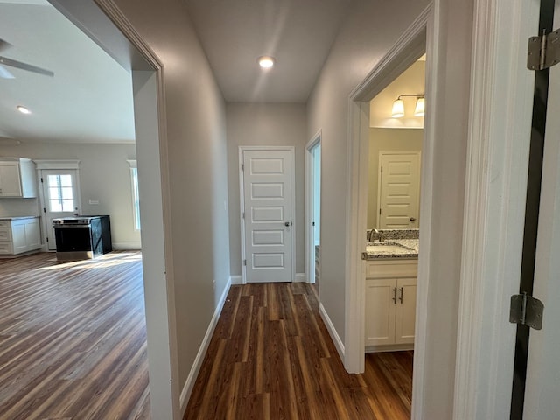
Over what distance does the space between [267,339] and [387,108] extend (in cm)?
251

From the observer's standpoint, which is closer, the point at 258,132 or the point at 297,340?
the point at 297,340

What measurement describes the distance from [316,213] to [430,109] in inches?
111

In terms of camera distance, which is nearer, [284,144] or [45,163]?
[284,144]

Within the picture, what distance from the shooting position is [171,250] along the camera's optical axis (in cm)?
131

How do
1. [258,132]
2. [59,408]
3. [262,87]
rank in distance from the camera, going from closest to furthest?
[59,408]
[262,87]
[258,132]

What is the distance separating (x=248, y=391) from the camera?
163cm

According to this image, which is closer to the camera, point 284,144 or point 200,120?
point 200,120

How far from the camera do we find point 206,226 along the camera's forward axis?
2.25 metres

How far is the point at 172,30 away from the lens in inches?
56.1

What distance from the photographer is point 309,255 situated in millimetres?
3613

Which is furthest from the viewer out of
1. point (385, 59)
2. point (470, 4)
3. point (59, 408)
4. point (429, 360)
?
point (59, 408)

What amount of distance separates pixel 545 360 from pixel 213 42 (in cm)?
273

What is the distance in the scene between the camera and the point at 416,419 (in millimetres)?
1036

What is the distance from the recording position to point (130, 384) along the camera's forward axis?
1712 millimetres

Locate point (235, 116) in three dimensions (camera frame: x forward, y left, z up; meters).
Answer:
(3.47, 0.65, 1.36)

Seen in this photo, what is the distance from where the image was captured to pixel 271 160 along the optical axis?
351 cm

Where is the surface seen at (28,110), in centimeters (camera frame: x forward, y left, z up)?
(450, 477, 188)

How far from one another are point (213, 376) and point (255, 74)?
2902 millimetres

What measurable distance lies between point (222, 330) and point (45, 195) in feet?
19.8

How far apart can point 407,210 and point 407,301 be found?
92cm

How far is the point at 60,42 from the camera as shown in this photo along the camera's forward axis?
2.90 m

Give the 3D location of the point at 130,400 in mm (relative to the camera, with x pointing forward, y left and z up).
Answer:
(1584, 996, -1271)
